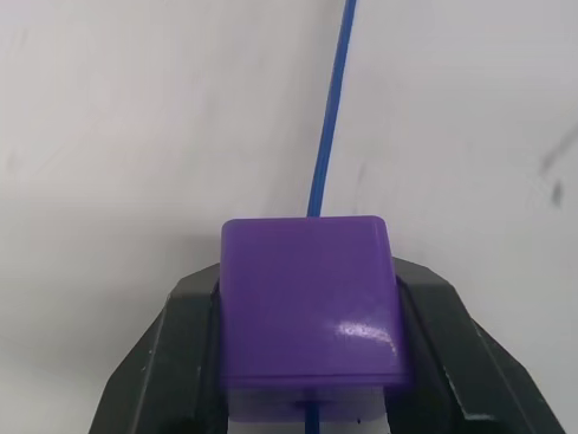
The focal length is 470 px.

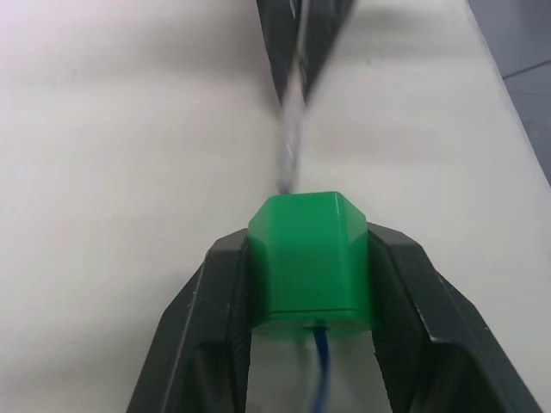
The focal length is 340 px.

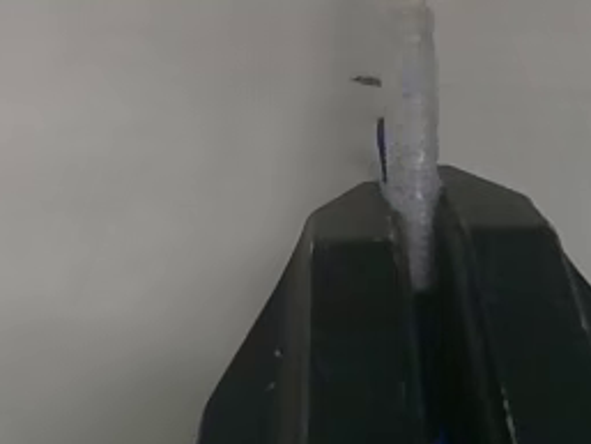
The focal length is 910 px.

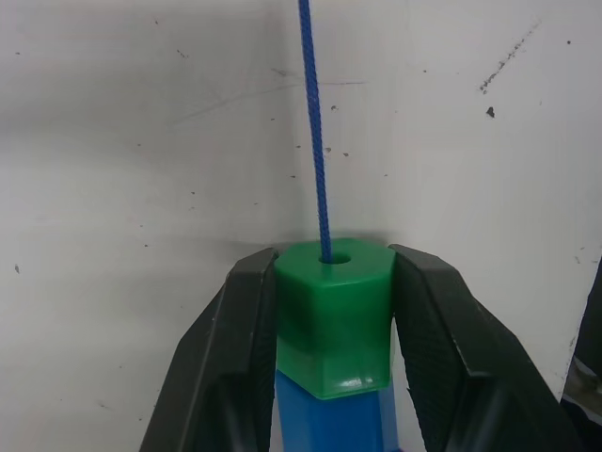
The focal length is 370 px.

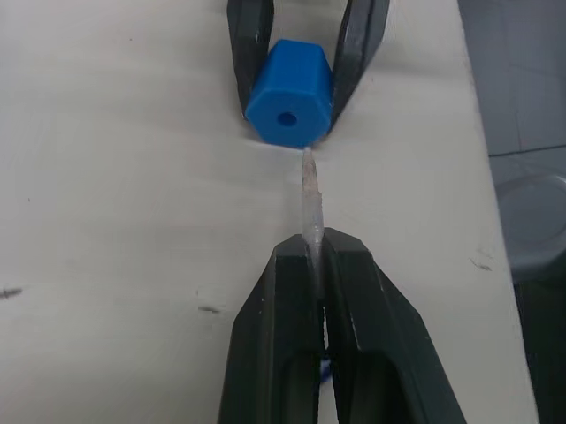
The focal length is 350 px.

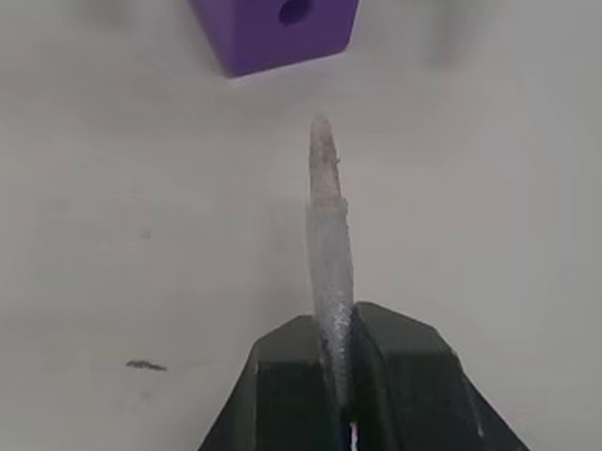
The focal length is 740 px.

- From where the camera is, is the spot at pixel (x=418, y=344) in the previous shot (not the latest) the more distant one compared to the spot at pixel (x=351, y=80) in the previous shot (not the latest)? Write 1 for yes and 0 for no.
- 0
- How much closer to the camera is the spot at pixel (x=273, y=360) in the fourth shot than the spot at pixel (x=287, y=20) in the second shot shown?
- 0.9 inches
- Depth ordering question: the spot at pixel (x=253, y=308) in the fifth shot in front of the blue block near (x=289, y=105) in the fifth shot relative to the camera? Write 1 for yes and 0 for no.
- 1
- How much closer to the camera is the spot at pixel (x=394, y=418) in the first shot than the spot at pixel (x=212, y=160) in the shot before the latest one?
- 1.9 inches
